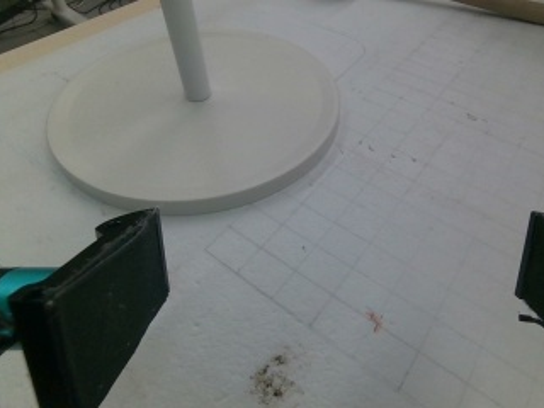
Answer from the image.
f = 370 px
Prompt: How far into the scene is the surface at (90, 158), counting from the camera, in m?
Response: 0.245

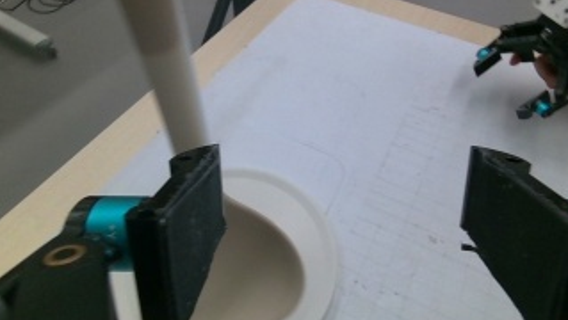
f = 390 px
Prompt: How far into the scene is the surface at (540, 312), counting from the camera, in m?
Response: 0.072

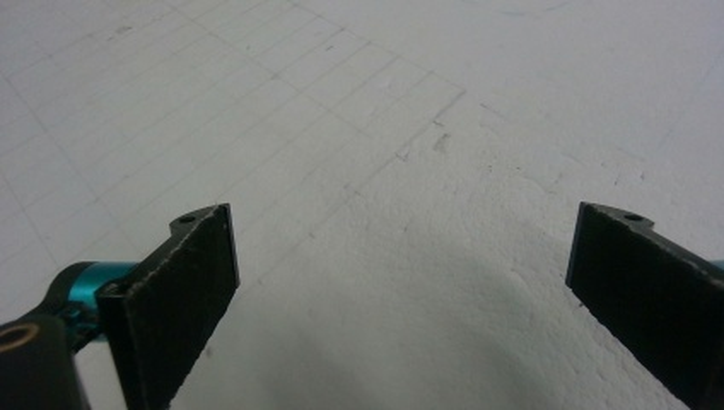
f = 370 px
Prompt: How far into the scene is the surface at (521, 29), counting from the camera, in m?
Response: 0.187

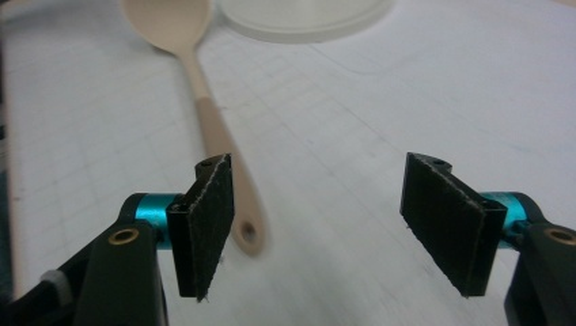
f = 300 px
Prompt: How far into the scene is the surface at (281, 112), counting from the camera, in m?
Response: 0.235

